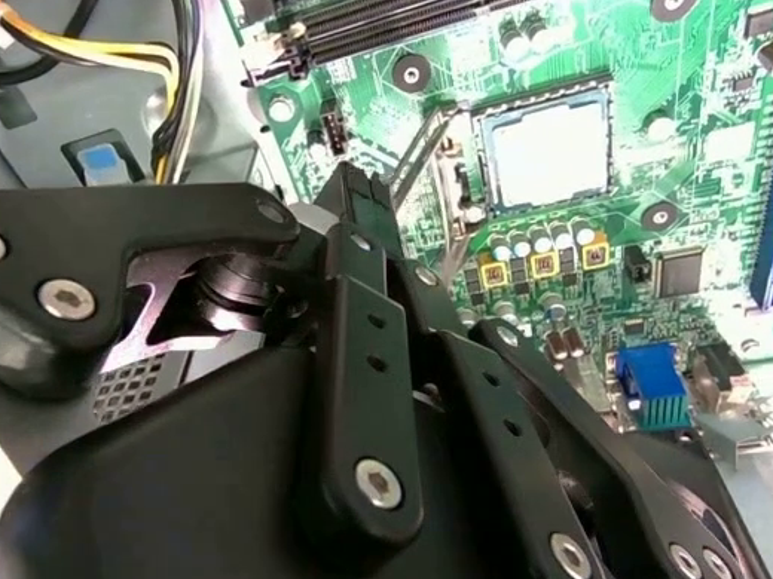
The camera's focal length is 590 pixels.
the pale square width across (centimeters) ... 3.9
